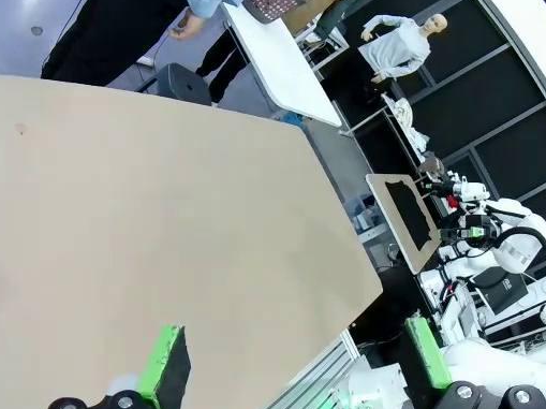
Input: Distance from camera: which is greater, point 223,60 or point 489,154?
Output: Point 489,154.
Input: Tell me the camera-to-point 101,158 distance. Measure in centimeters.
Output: 55 cm.
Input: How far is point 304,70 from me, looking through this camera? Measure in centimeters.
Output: 169 cm.
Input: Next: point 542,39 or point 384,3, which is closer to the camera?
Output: Point 542,39.
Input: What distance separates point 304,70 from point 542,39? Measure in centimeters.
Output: 399 cm.
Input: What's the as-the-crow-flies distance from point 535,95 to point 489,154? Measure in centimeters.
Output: 101 cm.
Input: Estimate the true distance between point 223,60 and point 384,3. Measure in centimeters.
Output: 357 cm.
